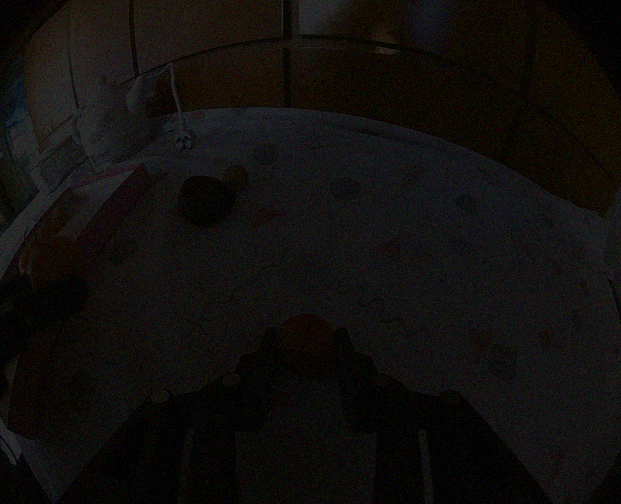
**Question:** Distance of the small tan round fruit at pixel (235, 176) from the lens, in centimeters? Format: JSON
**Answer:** {"estimate_cm": 20.7}

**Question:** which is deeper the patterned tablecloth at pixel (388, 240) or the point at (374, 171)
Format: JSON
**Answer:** {"estimate": "point at (374, 171)"}

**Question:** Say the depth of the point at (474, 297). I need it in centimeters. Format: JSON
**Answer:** {"estimate_cm": 14.7}

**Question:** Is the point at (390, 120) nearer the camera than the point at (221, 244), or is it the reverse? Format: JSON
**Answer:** {"estimate": "point at (221, 244)"}

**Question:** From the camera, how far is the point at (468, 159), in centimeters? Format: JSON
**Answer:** {"estimate_cm": 28.3}

